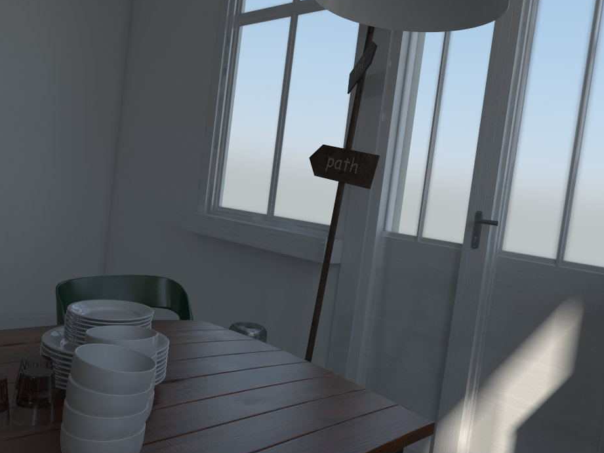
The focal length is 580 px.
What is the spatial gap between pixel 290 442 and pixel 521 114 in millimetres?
1993

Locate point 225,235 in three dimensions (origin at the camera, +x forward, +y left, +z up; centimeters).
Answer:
(381, 50, -6)

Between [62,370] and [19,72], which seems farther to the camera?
[19,72]

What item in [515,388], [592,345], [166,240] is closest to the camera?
[592,345]

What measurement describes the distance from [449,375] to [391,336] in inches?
16.4

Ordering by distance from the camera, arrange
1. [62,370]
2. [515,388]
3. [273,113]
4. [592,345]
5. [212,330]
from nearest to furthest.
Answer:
[62,370], [212,330], [592,345], [515,388], [273,113]

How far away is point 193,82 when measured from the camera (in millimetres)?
4471

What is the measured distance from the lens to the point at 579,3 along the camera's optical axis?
2488 millimetres

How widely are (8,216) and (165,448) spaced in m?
4.24

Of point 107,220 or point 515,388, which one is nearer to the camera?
point 515,388

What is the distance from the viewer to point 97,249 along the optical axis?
5.33 meters

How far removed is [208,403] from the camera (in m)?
1.40

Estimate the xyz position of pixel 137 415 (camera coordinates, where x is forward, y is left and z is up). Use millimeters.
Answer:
(992, 282, -323)

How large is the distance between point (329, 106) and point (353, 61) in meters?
0.30

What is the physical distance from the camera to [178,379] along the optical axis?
1541 millimetres

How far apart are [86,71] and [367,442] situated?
15.3 feet

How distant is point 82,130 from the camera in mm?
5103

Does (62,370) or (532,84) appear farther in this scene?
(532,84)

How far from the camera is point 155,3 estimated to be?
495 centimetres

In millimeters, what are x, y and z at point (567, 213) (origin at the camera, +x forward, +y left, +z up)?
(2464, -1125, 55)

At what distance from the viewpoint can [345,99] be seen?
3423 mm

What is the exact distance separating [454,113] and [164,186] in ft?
8.57

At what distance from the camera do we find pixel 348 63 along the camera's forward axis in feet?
11.2
